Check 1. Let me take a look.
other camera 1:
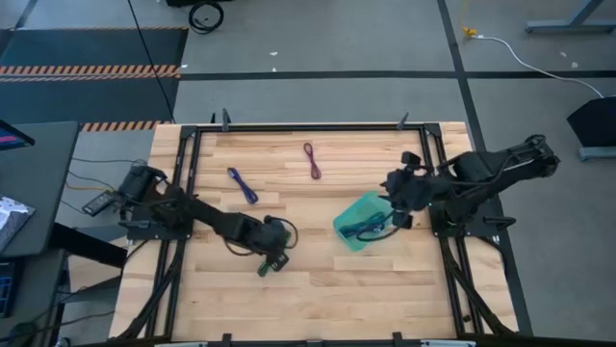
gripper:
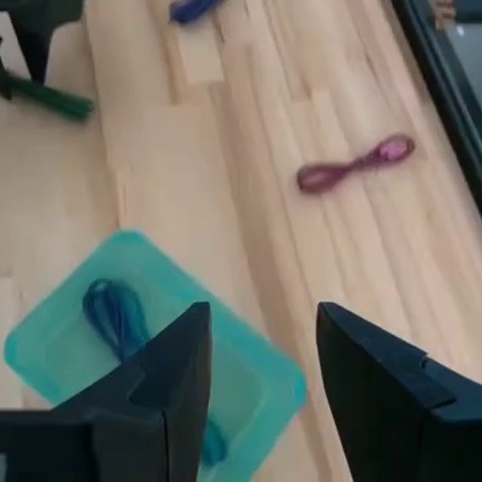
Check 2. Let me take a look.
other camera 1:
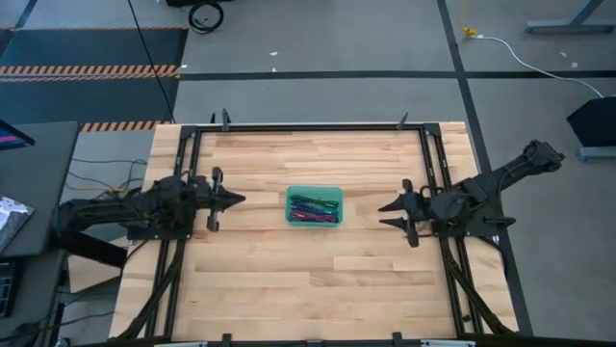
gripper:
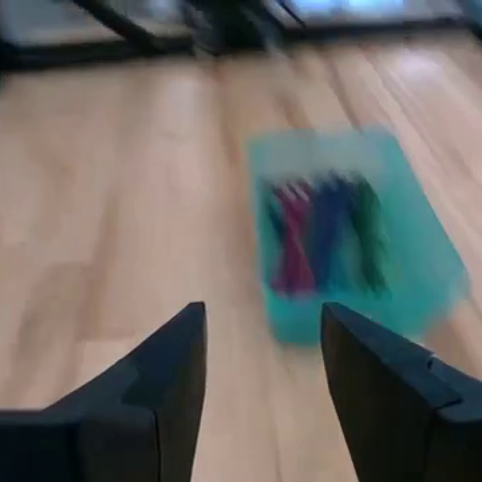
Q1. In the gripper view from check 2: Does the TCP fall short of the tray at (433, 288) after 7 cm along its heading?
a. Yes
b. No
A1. a. Yes

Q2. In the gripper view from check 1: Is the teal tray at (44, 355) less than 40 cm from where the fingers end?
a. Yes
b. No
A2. a. Yes

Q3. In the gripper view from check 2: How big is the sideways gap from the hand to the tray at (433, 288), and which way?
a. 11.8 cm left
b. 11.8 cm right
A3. b. 11.8 cm right

